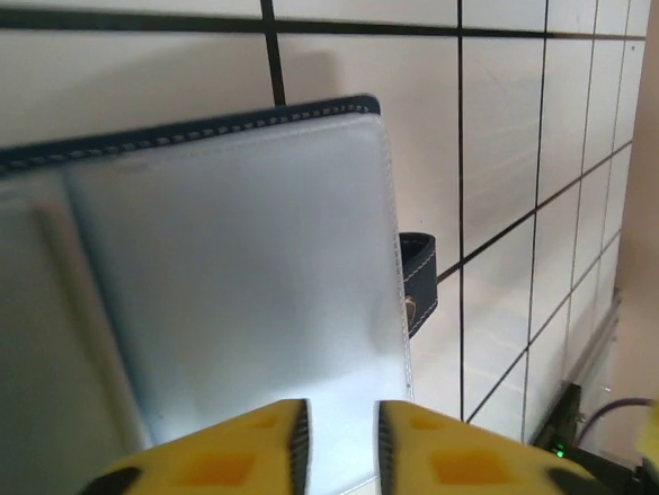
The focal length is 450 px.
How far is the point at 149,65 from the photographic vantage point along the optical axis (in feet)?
0.301

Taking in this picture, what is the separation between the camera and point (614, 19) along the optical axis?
1.131 feet

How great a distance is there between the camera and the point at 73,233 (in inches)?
2.97

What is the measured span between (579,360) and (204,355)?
465mm

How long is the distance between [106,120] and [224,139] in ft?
0.074

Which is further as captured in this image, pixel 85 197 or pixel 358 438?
pixel 358 438

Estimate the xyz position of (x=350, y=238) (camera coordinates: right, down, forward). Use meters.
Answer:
(0.005, -0.002, 0.106)

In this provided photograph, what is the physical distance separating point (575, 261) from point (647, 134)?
0.254 m

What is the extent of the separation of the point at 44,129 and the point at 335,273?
64 millimetres

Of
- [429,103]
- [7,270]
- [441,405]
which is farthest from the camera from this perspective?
[441,405]

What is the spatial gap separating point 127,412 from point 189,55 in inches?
2.96

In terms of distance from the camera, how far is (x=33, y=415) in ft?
0.246

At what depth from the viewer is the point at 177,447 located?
0.070 meters

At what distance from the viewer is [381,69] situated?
146 millimetres

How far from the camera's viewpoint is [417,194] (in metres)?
0.174

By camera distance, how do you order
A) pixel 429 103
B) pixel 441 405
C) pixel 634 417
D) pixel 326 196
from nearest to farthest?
pixel 326 196 < pixel 429 103 < pixel 441 405 < pixel 634 417

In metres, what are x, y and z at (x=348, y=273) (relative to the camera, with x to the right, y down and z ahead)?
(0.005, 0.006, 0.107)

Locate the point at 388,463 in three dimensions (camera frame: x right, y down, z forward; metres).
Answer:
(0.010, 0.037, 0.074)

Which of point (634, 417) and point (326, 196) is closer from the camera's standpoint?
point (326, 196)

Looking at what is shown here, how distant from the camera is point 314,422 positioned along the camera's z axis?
109 millimetres

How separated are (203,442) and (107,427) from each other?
0.085 ft

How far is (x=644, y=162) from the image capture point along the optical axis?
1.696 feet

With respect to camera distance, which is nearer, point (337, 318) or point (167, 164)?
point (167, 164)
